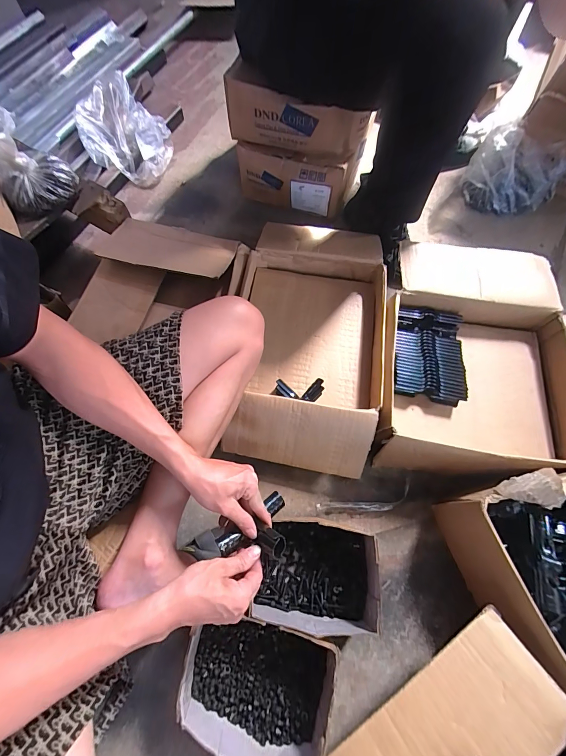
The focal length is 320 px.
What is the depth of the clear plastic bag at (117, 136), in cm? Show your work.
Endpoints: (88, 95), (161, 177)
Physical size ≈ 30.8 cm
Size in the image = sqrt((161 - 88)^2 + (177 - 95)^2) = 110 px
Distance = focal length * physical size / size in the image = 320 * 30.8 / 110 = 89.6 cm
